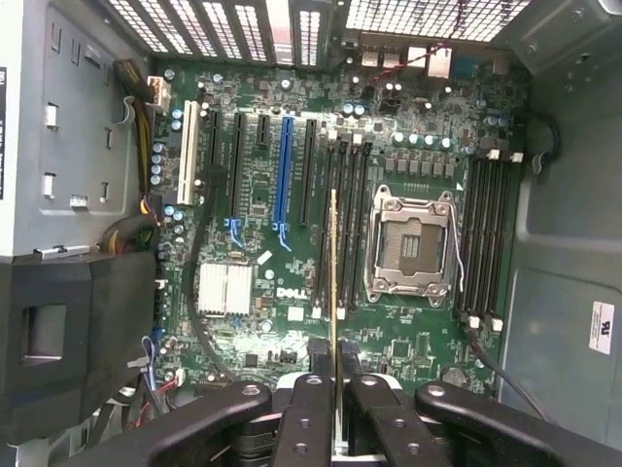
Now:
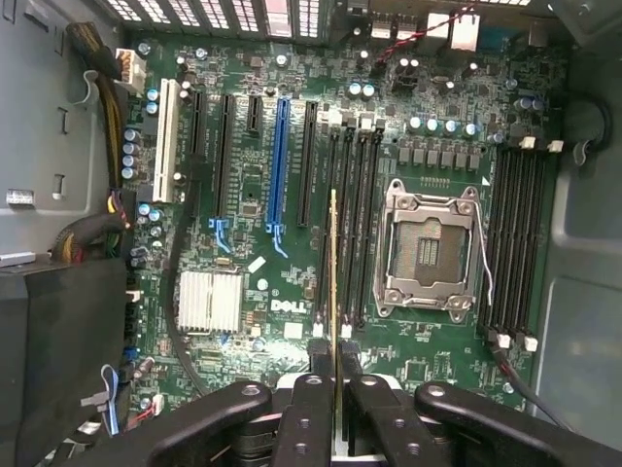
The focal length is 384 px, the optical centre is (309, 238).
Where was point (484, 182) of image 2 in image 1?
[458, 187]
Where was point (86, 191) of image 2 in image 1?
[123, 195]
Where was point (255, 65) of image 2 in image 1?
[263, 88]
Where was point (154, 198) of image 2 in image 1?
[178, 201]
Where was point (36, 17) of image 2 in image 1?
[92, 59]
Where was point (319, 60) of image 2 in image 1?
[317, 84]
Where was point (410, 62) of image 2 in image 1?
[394, 86]
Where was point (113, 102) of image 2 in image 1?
[144, 121]
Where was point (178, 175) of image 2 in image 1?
[198, 182]
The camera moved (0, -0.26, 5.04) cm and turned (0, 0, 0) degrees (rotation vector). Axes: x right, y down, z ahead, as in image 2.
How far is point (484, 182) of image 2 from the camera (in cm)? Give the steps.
In image 1: (458, 187)
Lens distortion: small
Without the rotation = (458, 187) rotated by (0, 0, 0) degrees = (458, 187)
Shift in x = 458 - 484 = -26 px
Pixels from centre = 458 - 309 = 149 px
Depth = (focal length × move right - pixels from centre × move ahead) / shift = (384 × 0 - 149 × 5.04) / (-26) = (0 - 750.96) / (-26) = -750.96 / (-26) = 28.9 cm
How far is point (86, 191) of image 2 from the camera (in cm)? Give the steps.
In image 1: (123, 195)
Lens distortion: small
Without the rotation = (123, 195) rotated by (0, 0, 0) degrees = (123, 195)
Shift in x = 123 - 86 = 37 px
Pixels from centre = 123 - 309 = -186 px
Depth = (focal length × move right - pixels from centre × move ahead) / shift = (384 × 0 - (-186) × 5.04) / 37 = (0 - (-937.44)) / 37 = 937.44 / 37 = 25.3 cm
